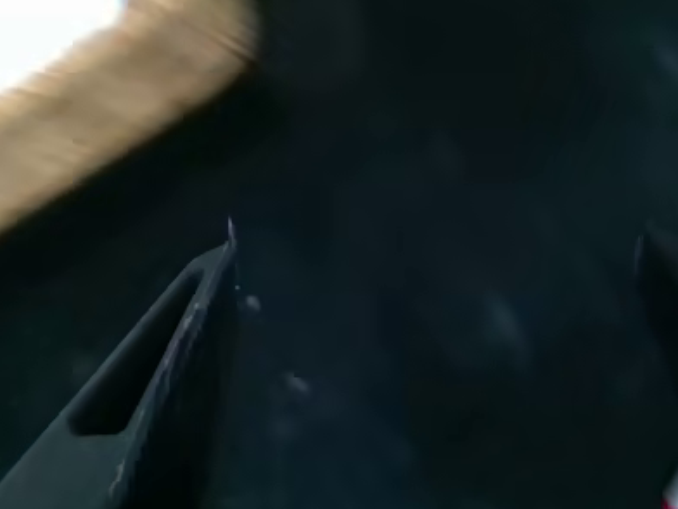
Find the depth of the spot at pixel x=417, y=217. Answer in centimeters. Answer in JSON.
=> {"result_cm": 21.0}
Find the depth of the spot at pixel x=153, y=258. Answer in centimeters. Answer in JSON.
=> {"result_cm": 21.1}
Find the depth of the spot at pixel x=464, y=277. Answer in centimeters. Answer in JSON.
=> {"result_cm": 21.1}
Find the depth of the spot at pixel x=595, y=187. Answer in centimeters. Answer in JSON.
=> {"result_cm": 21.0}
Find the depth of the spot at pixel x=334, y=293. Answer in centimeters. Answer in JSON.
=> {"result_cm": 21.1}
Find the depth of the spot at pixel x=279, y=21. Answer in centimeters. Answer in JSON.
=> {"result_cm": 20.9}
